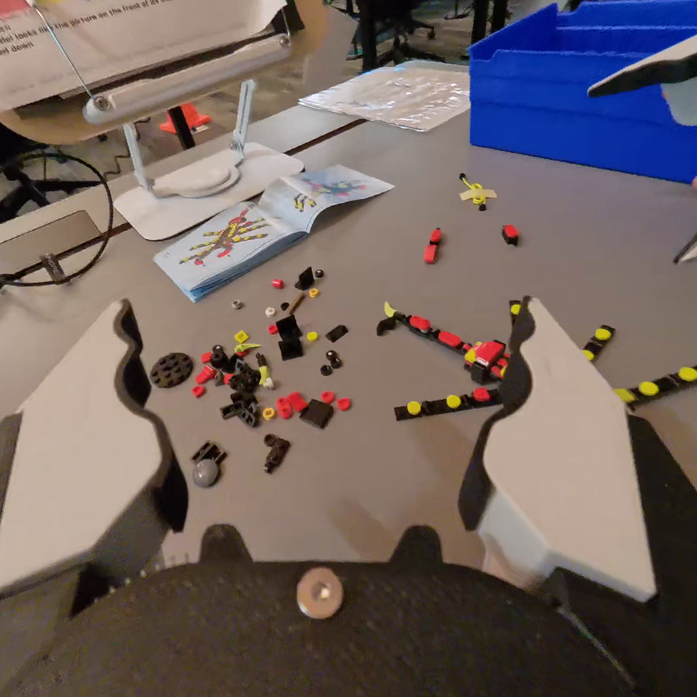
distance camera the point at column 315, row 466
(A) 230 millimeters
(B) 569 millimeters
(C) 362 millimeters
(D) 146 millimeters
A
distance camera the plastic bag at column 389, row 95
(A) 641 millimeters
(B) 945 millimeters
A
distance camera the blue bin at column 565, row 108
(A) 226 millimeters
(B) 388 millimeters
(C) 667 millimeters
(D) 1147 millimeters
B
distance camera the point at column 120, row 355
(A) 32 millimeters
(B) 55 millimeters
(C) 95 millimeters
C
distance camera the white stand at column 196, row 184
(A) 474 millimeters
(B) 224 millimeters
A
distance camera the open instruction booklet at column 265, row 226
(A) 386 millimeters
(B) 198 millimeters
A
